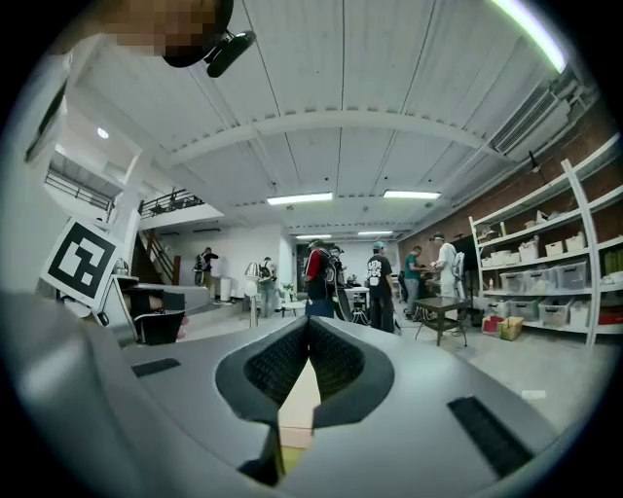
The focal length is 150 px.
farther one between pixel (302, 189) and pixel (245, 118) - pixel (302, 189)
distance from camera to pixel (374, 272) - 2.3 m
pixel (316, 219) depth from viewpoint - 4.7 m
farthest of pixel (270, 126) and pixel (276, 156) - pixel (276, 156)
